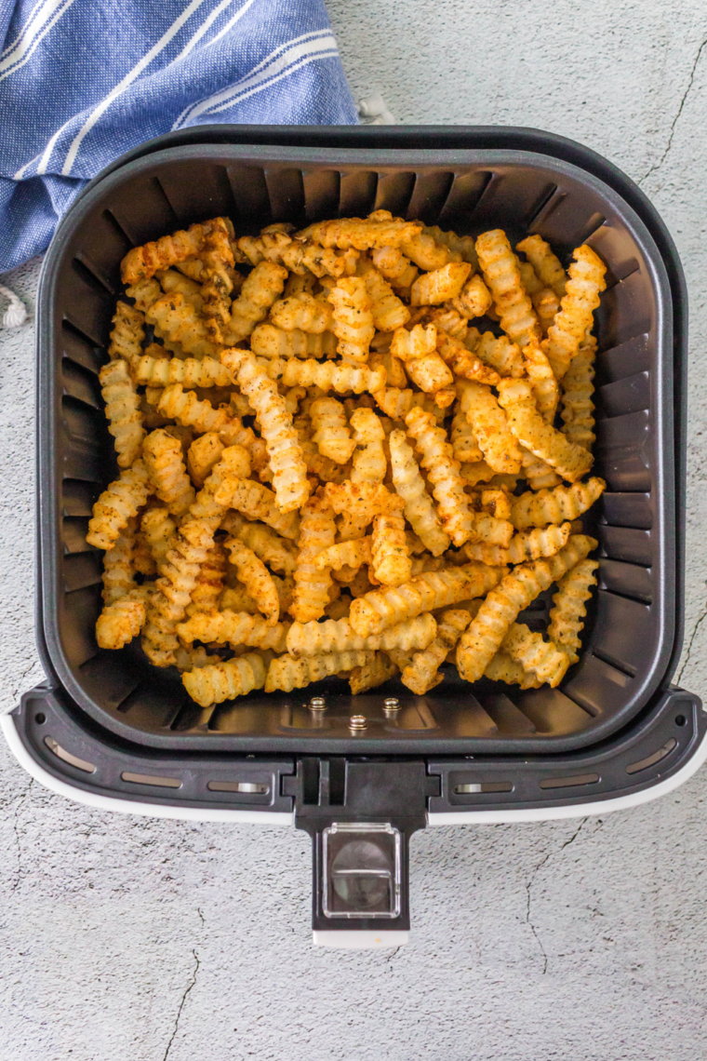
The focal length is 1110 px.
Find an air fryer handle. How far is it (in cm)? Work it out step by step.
Position in the image: (362, 846)
Opposite edges: (359, 946), (364, 763)
Size in pixels = √((364 − 359)² + (946 − 763)²) = 183 px
True size ≈ 6.5 cm
Depth = focal length × true size / size in pixels = 1110 × 6.5 / 183 = 39.4 cm
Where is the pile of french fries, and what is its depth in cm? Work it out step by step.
Position in the image: (350, 456)
Opposite edges: (91, 520), (592, 396)
Size in pixels = √((592 − 91)² + (520 − 396)²) = 516 px
True size ≈ 21.0 cm
Depth = focal length × true size / size in pixels = 1110 × 21.0 / 516 = 45.2 cm
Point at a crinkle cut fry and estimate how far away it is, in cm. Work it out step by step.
Position in the image: (272, 429)
Opposite edges: (242, 350), (301, 505)
Size in pixels = √((301 − 242)² + (505 − 350)²) = 166 px
True size ≈ 6.5 cm
Depth = focal length × true size / size in pixels = 1110 × 6.5 / 166 = 43.5 cm
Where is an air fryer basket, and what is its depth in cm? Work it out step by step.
Position in the image: (451, 725)
Opposite edges: (350, 941), (381, 127)
Size in pixels = √((381 − 350)² + (941 − 127)²) = 815 px
True size ≈ 30.3 cm
Depth = focal length × true size / size in pixels = 1110 × 30.3 / 815 = 41.3 cm
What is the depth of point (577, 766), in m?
0.404
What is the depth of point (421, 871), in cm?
51.2
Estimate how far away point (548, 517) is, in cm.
46.0
